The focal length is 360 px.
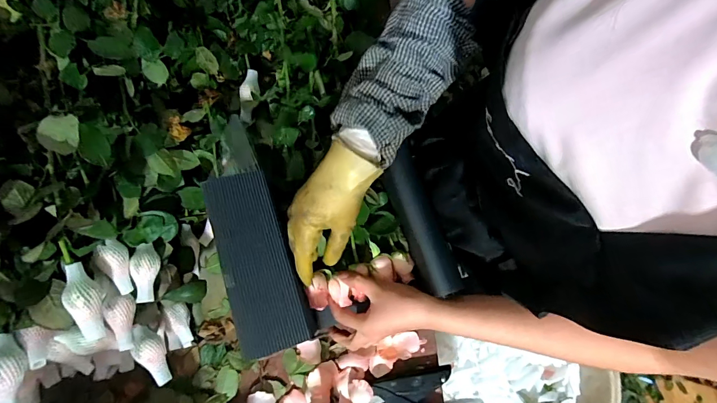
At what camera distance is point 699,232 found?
190 mm

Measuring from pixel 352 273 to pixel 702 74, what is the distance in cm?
38.4

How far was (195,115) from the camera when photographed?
0.538m

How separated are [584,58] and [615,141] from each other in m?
0.051

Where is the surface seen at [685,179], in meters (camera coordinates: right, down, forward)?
(0.173, -0.012, 0.190)

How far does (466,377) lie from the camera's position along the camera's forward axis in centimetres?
111.5

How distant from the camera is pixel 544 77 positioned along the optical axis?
221mm

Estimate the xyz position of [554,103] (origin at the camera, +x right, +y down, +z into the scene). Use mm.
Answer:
(121, -61, 223)

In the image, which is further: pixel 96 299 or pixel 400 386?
pixel 400 386

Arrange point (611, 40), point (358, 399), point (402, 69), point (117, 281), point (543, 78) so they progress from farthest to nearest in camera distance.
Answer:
1. point (358, 399)
2. point (117, 281)
3. point (402, 69)
4. point (543, 78)
5. point (611, 40)

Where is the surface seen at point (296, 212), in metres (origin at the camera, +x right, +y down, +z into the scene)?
(-0.071, 0.013, 0.415)

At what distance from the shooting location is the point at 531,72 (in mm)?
227

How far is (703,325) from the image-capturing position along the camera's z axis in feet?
0.564

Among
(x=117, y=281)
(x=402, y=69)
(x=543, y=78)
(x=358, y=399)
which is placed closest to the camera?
(x=543, y=78)

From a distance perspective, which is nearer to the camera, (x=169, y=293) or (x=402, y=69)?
(x=402, y=69)

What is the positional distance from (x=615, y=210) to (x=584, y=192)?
0.020m

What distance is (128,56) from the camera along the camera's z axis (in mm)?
486

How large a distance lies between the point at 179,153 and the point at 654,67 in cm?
52.1

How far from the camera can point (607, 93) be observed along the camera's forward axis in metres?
0.201

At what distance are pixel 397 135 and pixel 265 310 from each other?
0.813 feet

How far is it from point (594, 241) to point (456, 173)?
23.8cm

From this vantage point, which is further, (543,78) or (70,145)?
(70,145)

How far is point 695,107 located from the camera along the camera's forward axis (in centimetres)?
17.6
